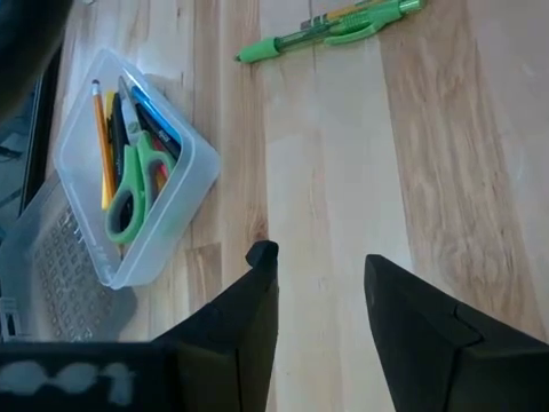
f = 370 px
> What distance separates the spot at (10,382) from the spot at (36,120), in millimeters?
609 millimeters
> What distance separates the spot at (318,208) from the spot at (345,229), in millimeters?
22 millimeters
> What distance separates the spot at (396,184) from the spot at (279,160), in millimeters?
82 millimeters
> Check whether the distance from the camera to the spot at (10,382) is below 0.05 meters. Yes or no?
yes
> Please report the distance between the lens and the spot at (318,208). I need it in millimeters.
212 millimeters
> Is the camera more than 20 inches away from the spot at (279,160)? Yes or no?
no
